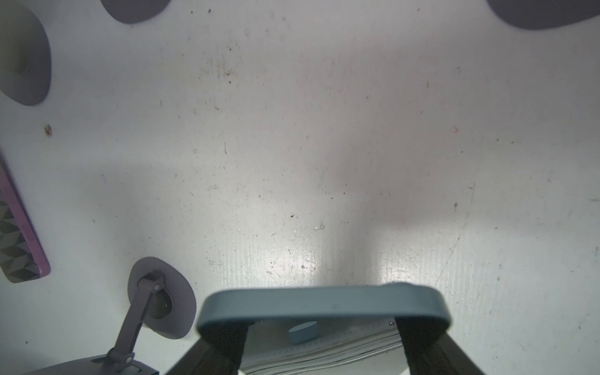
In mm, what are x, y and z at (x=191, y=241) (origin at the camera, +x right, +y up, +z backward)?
(-123, -39, -196)

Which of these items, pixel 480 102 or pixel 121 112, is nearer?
pixel 480 102

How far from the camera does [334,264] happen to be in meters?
0.167

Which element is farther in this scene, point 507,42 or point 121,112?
point 121,112

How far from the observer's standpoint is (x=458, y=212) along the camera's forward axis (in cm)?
14.2

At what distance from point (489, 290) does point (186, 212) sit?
25.2 cm

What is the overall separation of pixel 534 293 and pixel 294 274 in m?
0.171

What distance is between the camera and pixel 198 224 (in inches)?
7.51

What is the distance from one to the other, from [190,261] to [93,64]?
0.187m

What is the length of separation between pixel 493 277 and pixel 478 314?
29 millimetres

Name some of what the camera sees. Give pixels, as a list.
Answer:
- phone (324, 304)

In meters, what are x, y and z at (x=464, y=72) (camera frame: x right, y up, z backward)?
(0.088, 0.073, -0.128)

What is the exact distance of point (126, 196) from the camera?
0.204m

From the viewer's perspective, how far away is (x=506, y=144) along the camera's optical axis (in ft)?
0.427

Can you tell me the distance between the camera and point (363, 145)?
0.148 m

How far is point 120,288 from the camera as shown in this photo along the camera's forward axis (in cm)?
22.9

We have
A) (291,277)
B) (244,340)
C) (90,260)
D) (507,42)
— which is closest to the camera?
(244,340)

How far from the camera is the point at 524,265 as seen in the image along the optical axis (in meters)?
0.139
